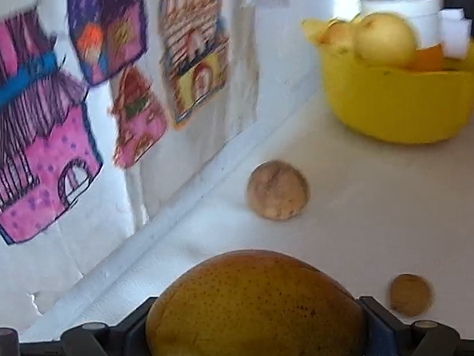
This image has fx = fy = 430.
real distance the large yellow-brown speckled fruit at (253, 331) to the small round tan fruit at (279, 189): 9 inches.
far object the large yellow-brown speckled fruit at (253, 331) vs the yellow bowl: The yellow bowl.
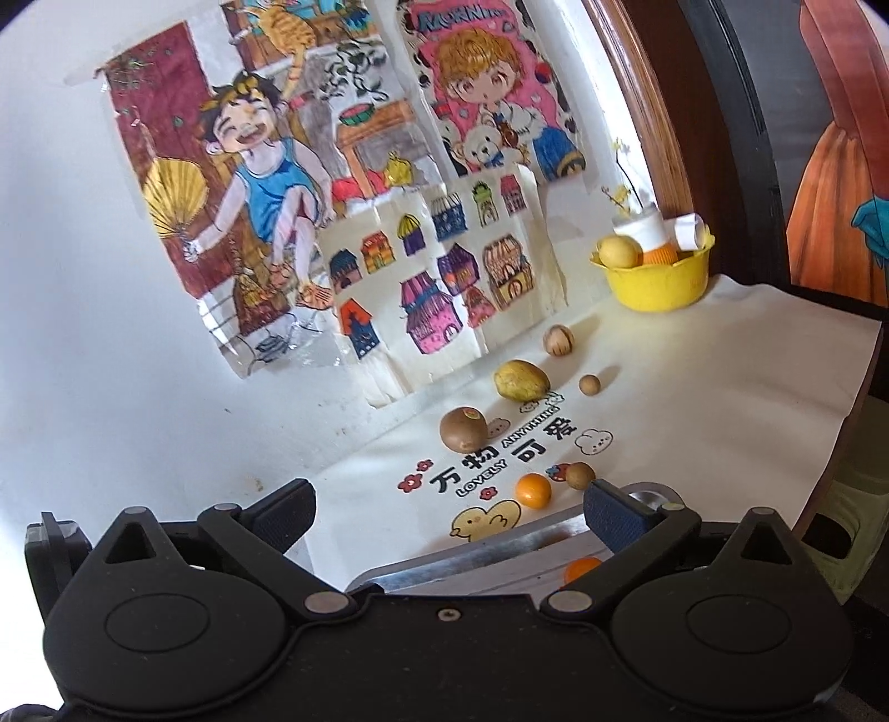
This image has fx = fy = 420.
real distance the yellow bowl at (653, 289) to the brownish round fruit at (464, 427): 14 inches.
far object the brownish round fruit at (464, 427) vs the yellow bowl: The yellow bowl.
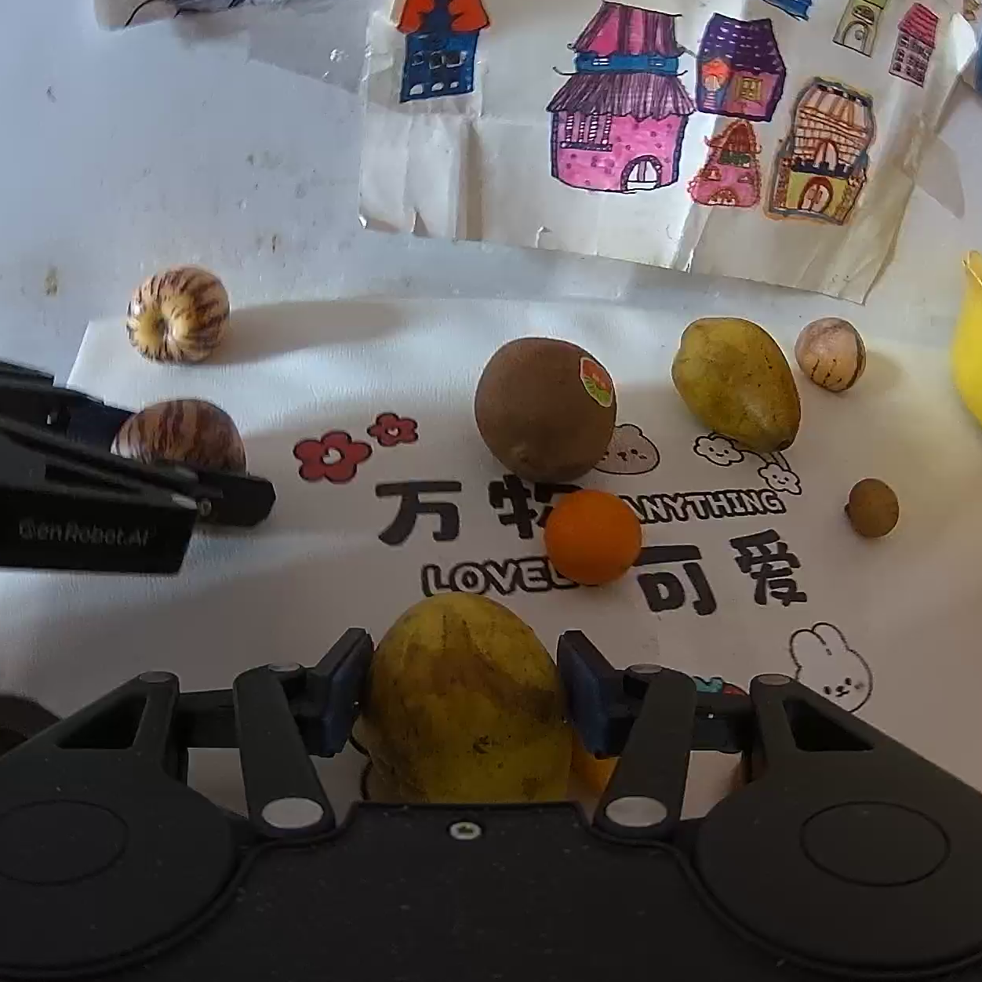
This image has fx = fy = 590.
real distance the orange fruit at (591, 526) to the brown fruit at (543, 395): 2 inches.
